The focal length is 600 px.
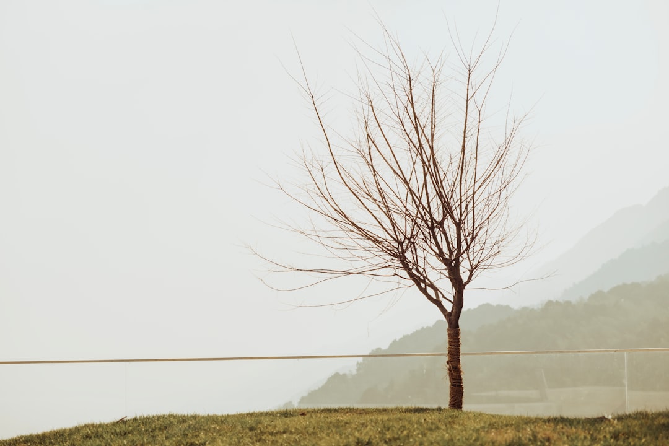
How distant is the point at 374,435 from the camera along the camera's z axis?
18.6 ft

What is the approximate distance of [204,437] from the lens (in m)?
6.29

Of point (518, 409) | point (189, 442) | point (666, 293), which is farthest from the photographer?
point (666, 293)

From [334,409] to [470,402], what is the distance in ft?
6.92

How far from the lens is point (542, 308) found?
78188mm

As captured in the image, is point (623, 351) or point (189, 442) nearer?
point (189, 442)

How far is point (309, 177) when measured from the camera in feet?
29.0

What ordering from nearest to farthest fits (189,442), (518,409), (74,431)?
(189,442)
(74,431)
(518,409)

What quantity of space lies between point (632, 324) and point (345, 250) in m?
64.8

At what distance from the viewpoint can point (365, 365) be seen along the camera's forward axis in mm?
9203

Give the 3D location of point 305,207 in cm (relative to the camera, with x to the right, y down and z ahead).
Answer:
(-42, -23, 870)

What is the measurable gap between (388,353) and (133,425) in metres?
3.79

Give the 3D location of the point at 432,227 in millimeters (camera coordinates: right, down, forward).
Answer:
(1279, 61, 7914)

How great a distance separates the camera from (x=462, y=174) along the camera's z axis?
26.8ft

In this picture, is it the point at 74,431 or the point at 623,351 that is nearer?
the point at 74,431

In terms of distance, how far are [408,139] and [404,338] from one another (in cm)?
5390

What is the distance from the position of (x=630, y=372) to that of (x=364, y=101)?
5744 millimetres

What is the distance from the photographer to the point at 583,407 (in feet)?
29.6

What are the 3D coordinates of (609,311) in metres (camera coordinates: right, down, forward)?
(30.61, 9.88, 67.12)

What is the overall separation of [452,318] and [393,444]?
3.16 m

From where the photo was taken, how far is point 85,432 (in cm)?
736

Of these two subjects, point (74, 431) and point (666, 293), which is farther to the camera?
point (666, 293)

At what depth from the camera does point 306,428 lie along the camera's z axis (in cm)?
633
